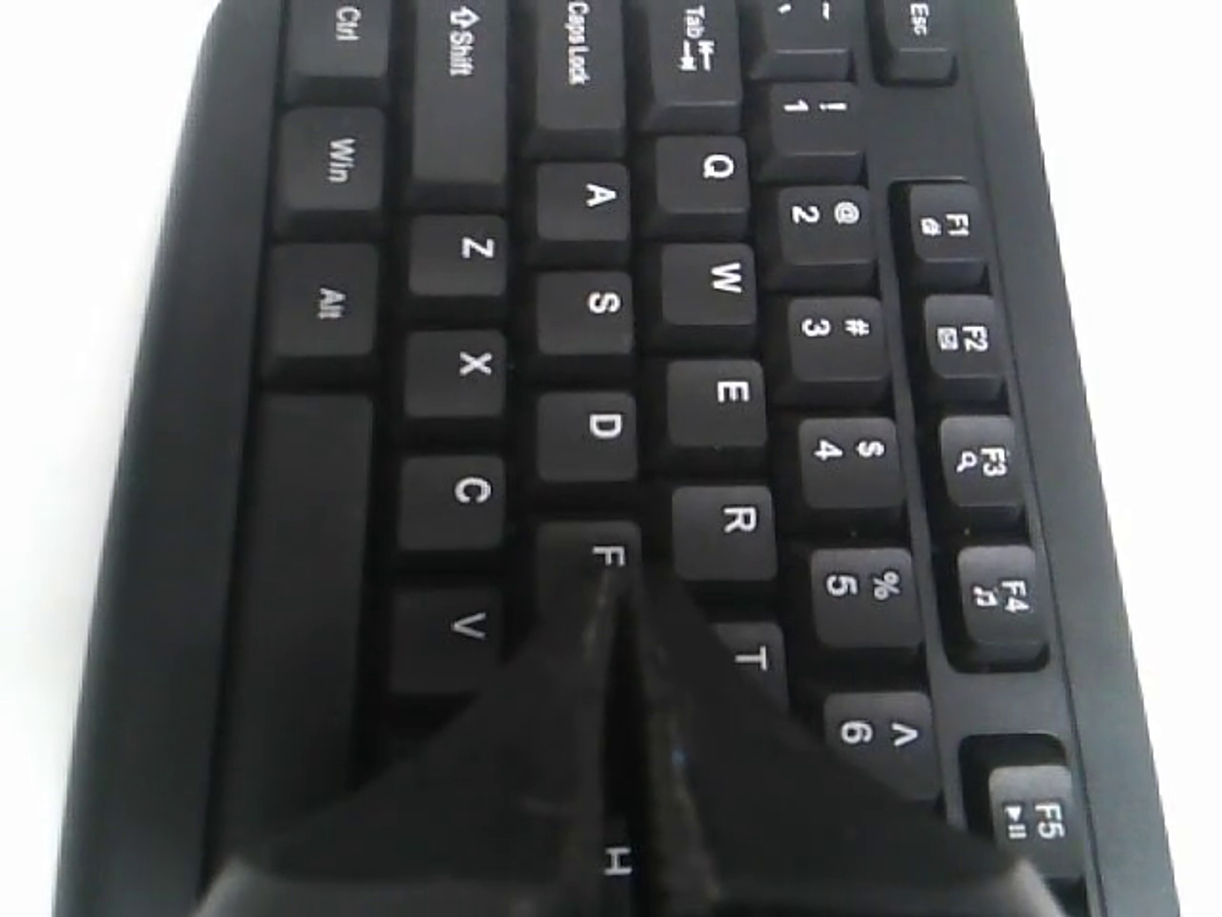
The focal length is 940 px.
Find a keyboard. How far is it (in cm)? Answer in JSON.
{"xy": [541, 287], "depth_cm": 14.3}
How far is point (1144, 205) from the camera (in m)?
0.173
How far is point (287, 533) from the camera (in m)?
0.131
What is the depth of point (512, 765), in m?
0.070
